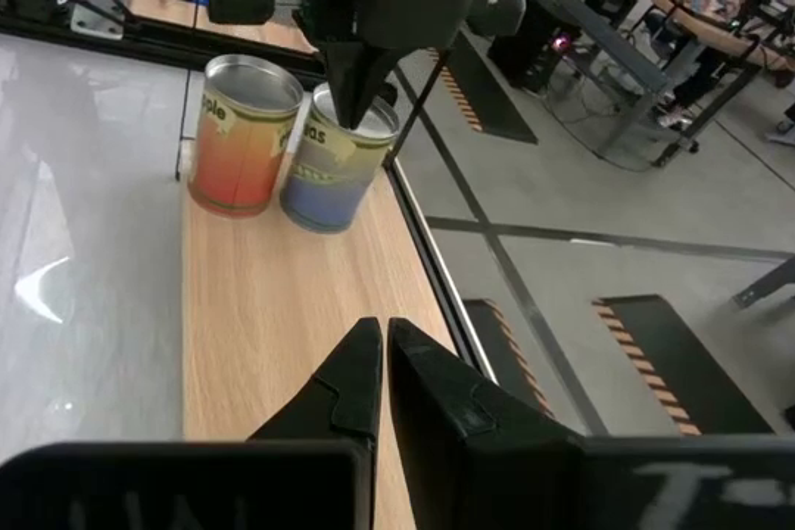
Query: Would a rule saying the gripper must be to the right of the orange can at (233,136), in the camera's view, be satisfied?
Result: yes
Query: On which side of the orange can at (233,136), right or left as the camera sees it, should a brace go so it doesn't tip when the gripper pushes it sideways?
Result: left
